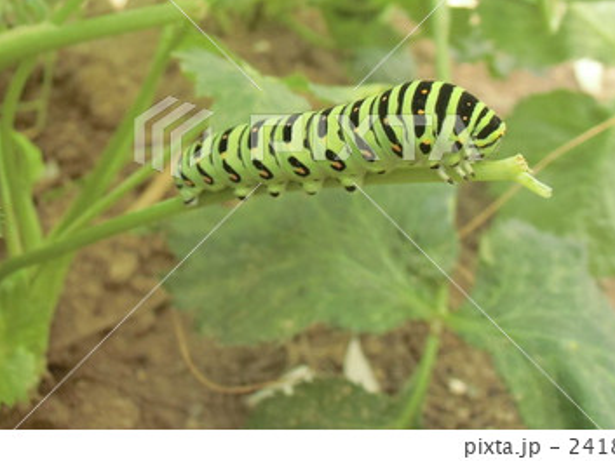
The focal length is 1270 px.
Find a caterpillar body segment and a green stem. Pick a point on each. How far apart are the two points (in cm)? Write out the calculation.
Caterpillar body segment: at (345, 143), depth: about 15.4 cm
Green stem: at (218, 197), depth: about 16.8 cm
Difference in the image plane: about 1.8 cm
Depth difference = 16.8 - 15.4 = 1.4 cm
Total distance = sqrt(difference in the image plane^2 + depth difference^2) = sqrt(1.8^2 + 1.4^2) = 2.3 cm
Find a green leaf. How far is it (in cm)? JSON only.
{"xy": [314, 263], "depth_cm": 21.6}
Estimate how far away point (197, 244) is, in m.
0.209
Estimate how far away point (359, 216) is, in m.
0.215
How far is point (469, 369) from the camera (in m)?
0.242
